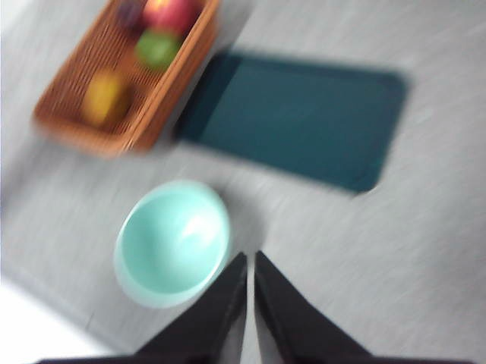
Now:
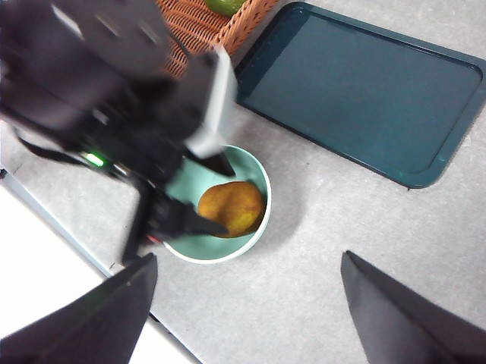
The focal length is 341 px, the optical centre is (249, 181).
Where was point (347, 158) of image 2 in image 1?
[296, 177]
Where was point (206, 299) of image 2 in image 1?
hidden
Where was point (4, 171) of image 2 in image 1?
out of view
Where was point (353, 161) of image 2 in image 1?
[301, 178]
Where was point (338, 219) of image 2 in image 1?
[296, 235]
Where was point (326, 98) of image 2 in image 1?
[268, 127]
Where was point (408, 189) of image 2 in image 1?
[354, 196]
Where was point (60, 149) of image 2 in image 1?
moved
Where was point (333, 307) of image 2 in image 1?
hidden
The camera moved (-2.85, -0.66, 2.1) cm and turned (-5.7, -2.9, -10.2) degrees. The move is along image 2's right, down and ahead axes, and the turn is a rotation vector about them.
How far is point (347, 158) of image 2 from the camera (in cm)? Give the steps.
In image 1: (296, 177)
Lens distortion: small
Without the rotation = (296, 177) rotated by (5.7, 2.9, 10.2) degrees = (317, 153)
Shift in x = 317 - 347 = -30 px
Pixels from centre = 317 - 249 = 68 px
Depth = (focal length * move right - pixels from centre * move ahead) / shift = (341 * (-2.85) - 68 * 2.1) / (-30) = (-971.85 - 142.8) / (-30) = -1114.65 / (-30) = 37.2 cm
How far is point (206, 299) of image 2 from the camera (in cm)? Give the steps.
In image 1: hidden, so can't triangulate
Estimated depth ≈ 35.2 cm
